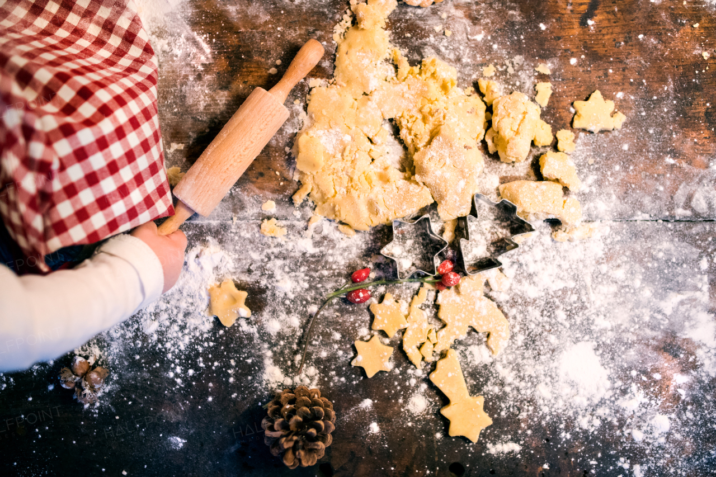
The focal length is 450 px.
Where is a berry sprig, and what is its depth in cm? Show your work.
Pixel: (366, 294)
Edges: (309, 323), (453, 264)
Span in pixels = sqrt((453 - 309)^2 + (323 - 264)^2) = 156 px
True span: about 14.7 cm
Depth = focal length * true span / span in pixels = 450 * 14.7 / 156 = 42.4 cm
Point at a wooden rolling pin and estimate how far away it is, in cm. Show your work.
Pixel: (238, 142)
Edges: (164, 234), (320, 43)
Span in pixels = sqrt((320 - 164)^2 + (234 - 43)^2) = 247 px
True span: about 21.3 cm
Depth = focal length * true span / span in pixels = 450 * 21.3 / 247 = 38.8 cm
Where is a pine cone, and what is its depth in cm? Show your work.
Pixel: (299, 426)
Edges: (293, 467), (304, 386)
Span in pixels = sqrt((304 - 293)^2 + (467 - 386)^2) = 82 px
True span: about 7.3 cm
Depth = focal length * true span / span in pixels = 450 * 7.3 / 82 = 40.1 cm
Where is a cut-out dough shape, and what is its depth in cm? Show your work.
Pixel: (459, 400)
Edges: (442, 358), (476, 441)
Span in pixels = sqrt((476 - 442)^2 + (441 - 358)^2) = 90 px
True span: about 8.6 cm
Depth = focal length * true span / span in pixels = 450 * 8.6 / 90 = 43.0 cm
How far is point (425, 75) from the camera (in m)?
0.42
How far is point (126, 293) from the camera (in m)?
0.34
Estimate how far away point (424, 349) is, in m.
0.43
